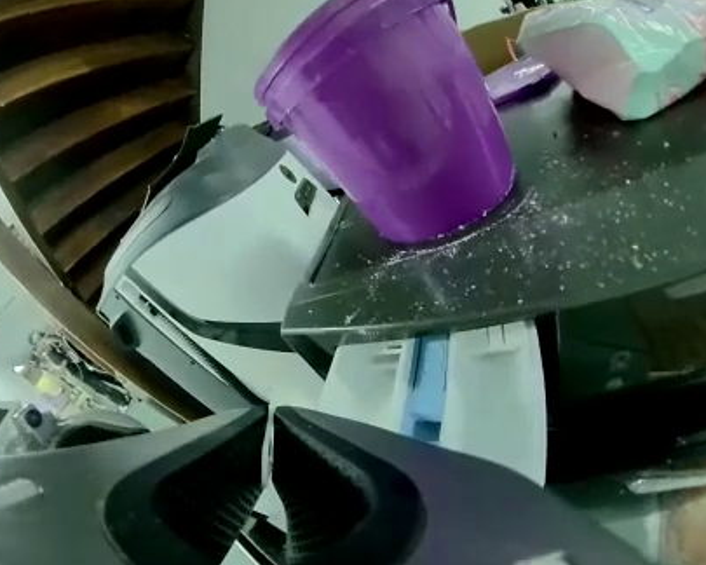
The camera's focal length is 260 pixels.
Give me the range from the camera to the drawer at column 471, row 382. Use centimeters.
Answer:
The camera is 15.9 centimeters from the drawer at column 471, row 382.
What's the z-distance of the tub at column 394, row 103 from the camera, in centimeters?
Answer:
Around 13.8 centimeters.
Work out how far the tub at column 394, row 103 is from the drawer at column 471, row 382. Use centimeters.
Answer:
They're about 16.9 centimeters apart.
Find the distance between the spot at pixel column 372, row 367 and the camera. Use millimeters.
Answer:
217 millimeters, roughly.
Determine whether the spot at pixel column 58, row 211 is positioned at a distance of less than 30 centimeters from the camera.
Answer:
no
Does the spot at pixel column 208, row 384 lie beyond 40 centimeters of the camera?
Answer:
yes
